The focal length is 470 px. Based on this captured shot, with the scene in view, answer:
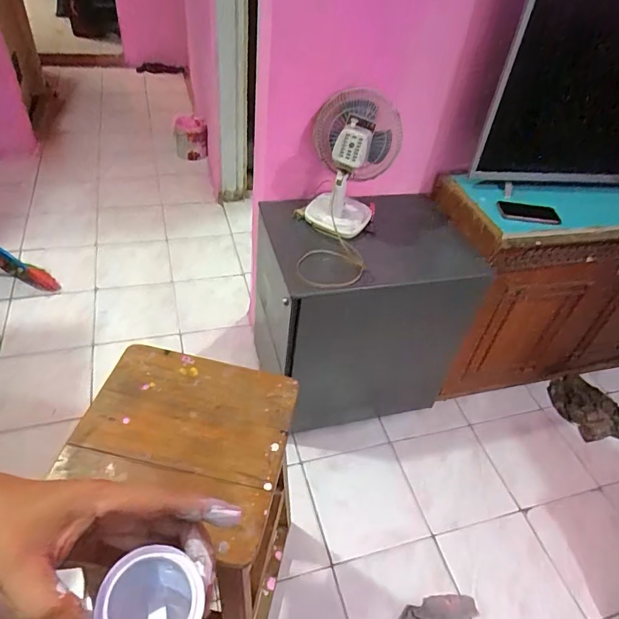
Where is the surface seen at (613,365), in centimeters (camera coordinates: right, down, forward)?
(119.4, 21.9, 183.5)

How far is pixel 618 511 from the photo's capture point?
1.387m

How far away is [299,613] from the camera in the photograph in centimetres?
113.2

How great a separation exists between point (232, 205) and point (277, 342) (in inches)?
36.26

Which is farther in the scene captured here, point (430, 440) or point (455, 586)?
point (430, 440)

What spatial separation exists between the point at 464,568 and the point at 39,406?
4.558ft

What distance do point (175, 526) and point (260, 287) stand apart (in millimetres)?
1467

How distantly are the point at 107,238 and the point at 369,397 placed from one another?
4.749 ft

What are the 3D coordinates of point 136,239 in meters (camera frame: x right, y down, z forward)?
(-0.789, -0.320, 2.131)

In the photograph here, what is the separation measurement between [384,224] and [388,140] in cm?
45.5

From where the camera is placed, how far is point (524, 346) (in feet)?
5.100

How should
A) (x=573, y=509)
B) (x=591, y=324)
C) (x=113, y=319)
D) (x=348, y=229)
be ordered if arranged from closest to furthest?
(x=348, y=229) < (x=573, y=509) < (x=591, y=324) < (x=113, y=319)

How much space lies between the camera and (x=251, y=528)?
1.943 ft

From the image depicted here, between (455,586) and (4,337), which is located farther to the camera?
(4,337)

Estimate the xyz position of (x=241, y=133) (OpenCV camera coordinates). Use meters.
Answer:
(-0.298, -0.777, 2.059)

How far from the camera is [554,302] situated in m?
1.424

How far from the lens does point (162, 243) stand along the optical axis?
208.4cm

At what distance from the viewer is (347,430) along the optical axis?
1490 millimetres

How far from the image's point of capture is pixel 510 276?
1.269 metres

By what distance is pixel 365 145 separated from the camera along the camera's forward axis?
990 millimetres

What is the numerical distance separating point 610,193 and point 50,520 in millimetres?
1572

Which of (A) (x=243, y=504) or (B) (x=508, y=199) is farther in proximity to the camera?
(B) (x=508, y=199)

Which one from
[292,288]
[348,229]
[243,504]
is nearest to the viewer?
[243,504]
